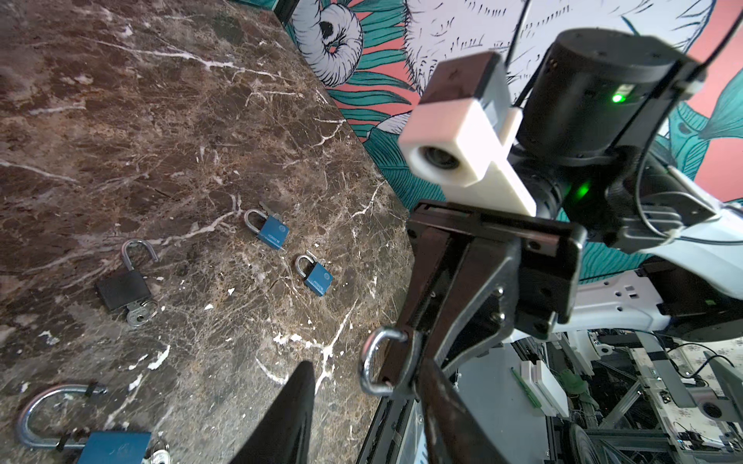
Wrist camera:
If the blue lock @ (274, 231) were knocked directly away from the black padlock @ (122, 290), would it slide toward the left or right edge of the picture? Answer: right
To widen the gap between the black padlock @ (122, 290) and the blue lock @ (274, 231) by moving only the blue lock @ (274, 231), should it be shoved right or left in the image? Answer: right
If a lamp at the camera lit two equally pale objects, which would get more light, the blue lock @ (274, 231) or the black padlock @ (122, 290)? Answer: the black padlock
